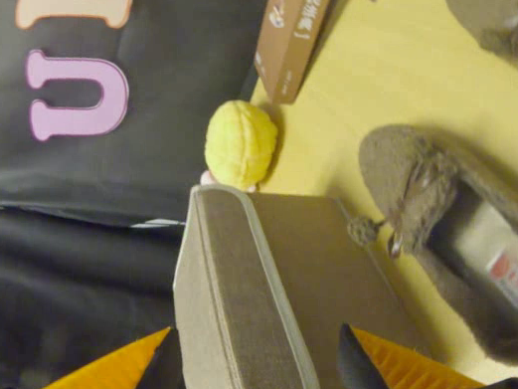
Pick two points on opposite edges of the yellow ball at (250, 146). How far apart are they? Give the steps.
Actual size ≈ 13.3 cm
Endpoints: (205, 139), (277, 151)
Apparent size = √((277 − 205)² + (151 − 139)²) = 73 px
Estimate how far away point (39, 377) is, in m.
0.564
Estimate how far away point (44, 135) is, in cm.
88.1
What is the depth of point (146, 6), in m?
0.651
